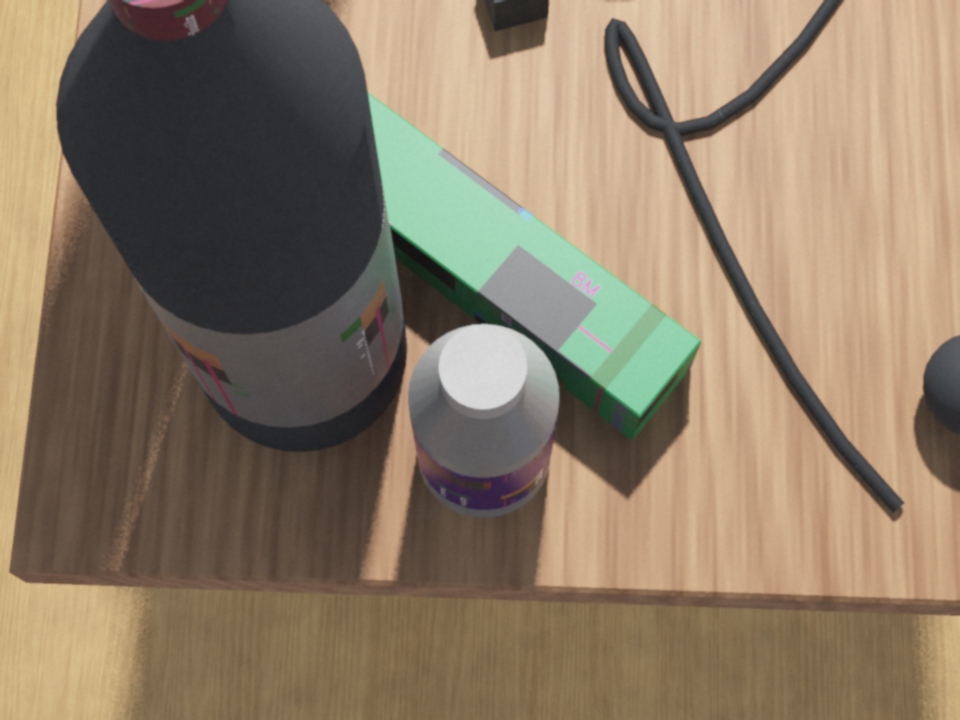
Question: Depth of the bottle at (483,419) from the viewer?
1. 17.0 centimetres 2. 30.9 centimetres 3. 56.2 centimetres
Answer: 3.

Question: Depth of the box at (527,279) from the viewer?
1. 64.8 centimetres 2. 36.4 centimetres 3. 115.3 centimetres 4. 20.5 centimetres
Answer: 1.

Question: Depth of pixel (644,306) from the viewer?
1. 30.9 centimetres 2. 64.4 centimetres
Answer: 2.

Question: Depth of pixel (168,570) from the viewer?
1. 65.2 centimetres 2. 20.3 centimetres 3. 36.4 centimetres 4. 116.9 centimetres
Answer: 1.

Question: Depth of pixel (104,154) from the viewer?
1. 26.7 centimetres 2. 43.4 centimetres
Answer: 2.

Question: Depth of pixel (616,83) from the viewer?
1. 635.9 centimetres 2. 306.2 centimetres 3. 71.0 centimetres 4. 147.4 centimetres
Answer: 3.

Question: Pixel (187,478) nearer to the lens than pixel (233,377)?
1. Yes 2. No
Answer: 2.

